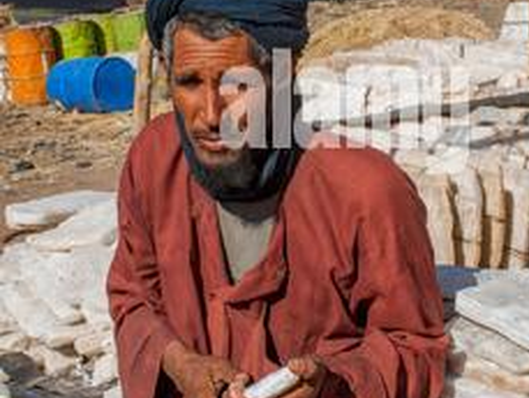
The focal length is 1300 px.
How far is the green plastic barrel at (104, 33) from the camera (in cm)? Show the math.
Edges: (100, 14), (109, 54)
Actual span ≈ 38.7 cm
Span in the image = √((109 - 100)² + (54 - 14)²) = 41 px
Depth = focal length × actual span / span in the image = 1300 × 38.7 / 41 = 1227.1 cm
